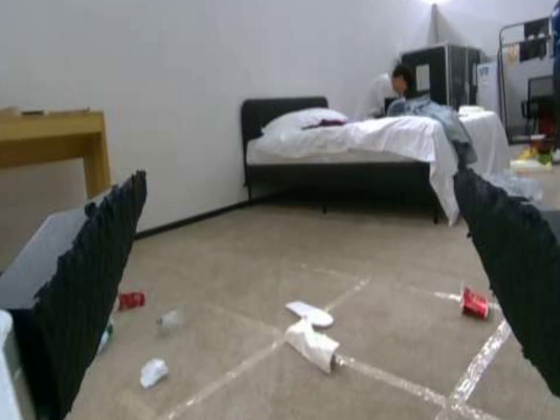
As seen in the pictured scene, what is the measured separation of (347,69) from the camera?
522.3 centimetres

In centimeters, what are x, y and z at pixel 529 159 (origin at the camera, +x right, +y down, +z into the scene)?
(277.2, -42.4, 422.6)

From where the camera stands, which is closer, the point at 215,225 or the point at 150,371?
the point at 150,371

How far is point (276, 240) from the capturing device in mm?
2671

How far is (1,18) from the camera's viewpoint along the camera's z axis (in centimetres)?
236.1

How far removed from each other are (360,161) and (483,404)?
6.782ft

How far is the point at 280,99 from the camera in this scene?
421.1 cm

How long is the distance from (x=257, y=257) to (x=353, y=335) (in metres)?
1.062

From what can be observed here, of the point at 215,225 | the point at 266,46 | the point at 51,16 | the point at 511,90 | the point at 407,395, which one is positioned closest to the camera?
the point at 407,395

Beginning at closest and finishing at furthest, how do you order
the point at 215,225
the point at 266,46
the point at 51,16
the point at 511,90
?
the point at 51,16 → the point at 215,225 → the point at 266,46 → the point at 511,90

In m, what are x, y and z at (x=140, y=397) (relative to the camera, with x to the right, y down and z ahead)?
(-0.441, 0.443, 1.206)

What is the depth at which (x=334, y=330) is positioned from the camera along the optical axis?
4.772 ft

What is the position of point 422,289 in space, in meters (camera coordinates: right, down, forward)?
(0.634, 0.261, 1.709)

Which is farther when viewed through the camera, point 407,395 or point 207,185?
point 207,185

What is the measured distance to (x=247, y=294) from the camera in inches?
73.59

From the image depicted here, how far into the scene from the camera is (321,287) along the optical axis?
1851mm

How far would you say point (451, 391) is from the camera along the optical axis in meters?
1.083

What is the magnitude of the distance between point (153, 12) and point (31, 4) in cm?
91.9

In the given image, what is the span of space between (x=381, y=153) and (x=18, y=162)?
8.256 feet

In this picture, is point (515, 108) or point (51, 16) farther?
point (515, 108)

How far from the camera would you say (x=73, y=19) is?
8.763ft

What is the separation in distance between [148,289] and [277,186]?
196.4 cm

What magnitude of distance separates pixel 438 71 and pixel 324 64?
208.1 cm
